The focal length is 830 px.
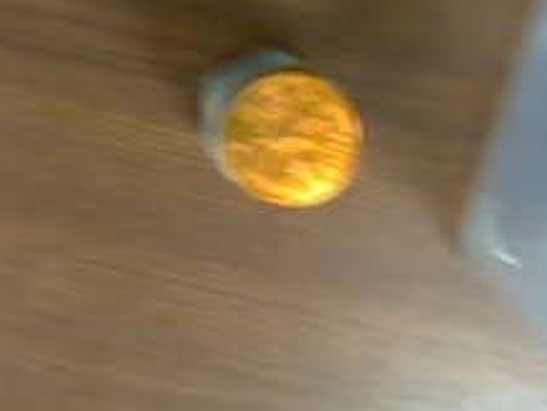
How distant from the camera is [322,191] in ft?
0.79

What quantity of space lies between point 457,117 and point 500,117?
0.02m

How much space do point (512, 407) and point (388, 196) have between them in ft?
0.34

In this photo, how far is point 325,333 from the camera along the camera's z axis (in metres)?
0.31

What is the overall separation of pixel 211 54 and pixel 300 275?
0.09 metres

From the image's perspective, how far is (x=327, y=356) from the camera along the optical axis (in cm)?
31.4

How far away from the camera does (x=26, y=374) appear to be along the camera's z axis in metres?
0.29

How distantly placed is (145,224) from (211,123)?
0.168 feet

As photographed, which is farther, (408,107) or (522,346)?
(522,346)

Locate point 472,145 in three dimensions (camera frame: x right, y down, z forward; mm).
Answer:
(70, -21, 301)

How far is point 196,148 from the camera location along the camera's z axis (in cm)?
28.3

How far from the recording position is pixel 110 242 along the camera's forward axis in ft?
0.94

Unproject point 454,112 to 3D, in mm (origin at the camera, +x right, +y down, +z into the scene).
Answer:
(63, -33, 296)

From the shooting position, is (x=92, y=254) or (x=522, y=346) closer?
(x=92, y=254)

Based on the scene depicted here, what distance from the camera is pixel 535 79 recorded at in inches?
11.73

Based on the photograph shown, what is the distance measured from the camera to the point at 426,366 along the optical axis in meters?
0.32

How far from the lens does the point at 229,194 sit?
28.9 cm

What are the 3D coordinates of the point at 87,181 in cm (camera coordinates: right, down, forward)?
(-6.4, -0.8, 27.9)

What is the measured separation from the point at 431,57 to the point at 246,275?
10.0cm

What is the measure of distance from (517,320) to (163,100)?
0.16m
